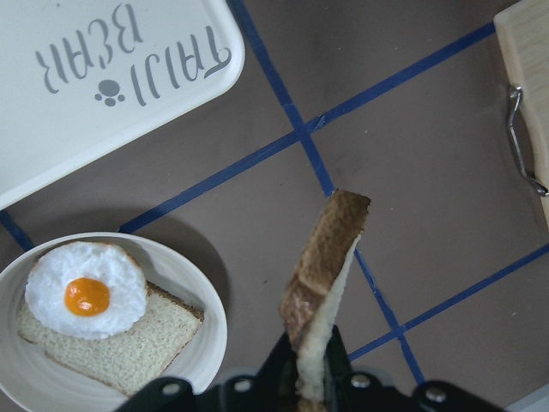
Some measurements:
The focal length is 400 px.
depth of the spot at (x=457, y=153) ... 36.9 cm
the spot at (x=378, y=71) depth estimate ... 33.2 cm
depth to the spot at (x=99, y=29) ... 28.5 cm
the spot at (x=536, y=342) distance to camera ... 46.3 cm
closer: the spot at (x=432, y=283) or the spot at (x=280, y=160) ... the spot at (x=280, y=160)
